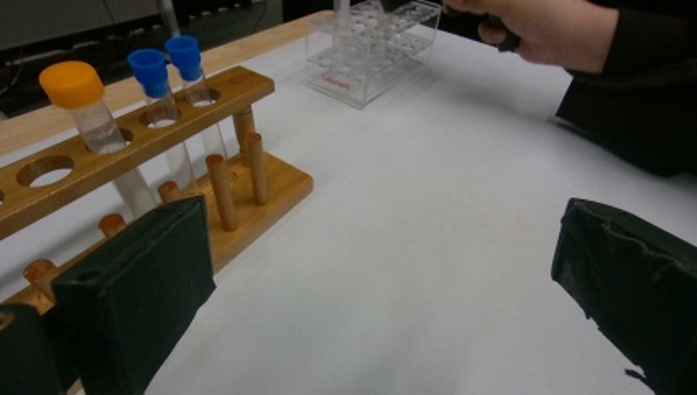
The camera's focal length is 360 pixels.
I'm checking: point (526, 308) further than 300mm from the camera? Nope.
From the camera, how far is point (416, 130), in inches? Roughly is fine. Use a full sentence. The camera is separated from point (416, 130) by 14in.
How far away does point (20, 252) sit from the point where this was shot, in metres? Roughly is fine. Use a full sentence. The depth of point (20, 252) is 0.24m.
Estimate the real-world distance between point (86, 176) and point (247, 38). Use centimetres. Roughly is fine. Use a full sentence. Taking depth into account, point (86, 176) and point (247, 38) are 45cm apart.
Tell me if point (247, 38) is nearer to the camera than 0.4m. Nope.
